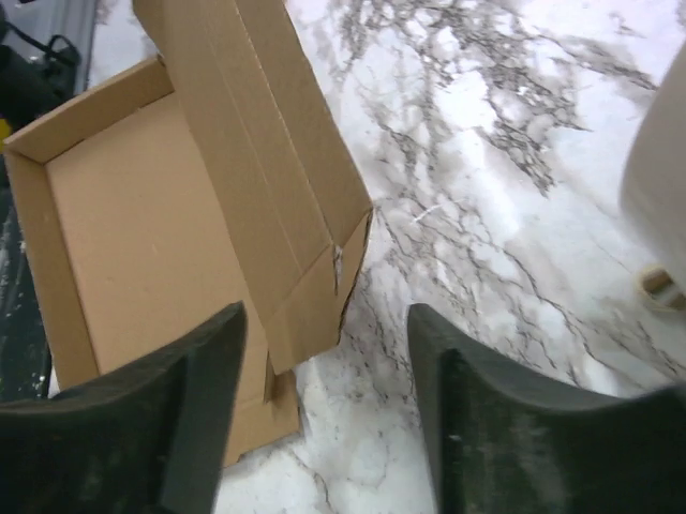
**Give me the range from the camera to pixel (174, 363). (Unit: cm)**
9.0 cm

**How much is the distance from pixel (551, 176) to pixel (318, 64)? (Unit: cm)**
22.7 cm

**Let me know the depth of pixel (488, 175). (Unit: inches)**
11.2 in

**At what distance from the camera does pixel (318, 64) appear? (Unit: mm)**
381 mm

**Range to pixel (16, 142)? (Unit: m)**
0.298 m

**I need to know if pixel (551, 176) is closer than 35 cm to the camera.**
yes

